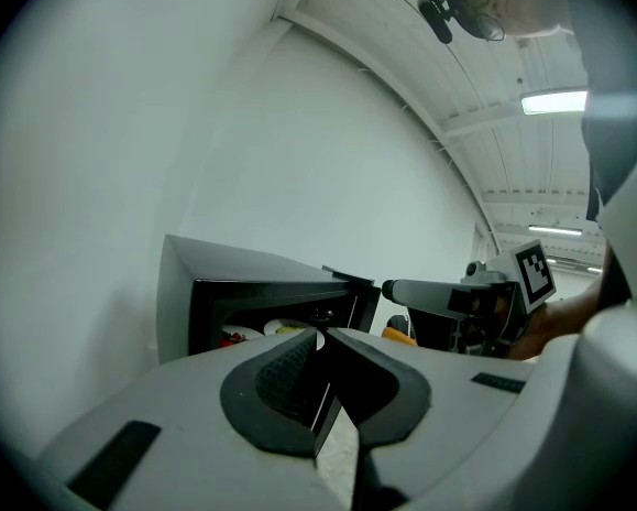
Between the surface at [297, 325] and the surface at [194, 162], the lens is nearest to the surface at [297, 325].
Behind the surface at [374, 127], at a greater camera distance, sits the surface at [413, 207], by 12 inches.
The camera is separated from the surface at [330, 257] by 42 inches.
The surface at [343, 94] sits 36 inches from the camera.
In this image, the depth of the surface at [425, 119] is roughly 48 inches.
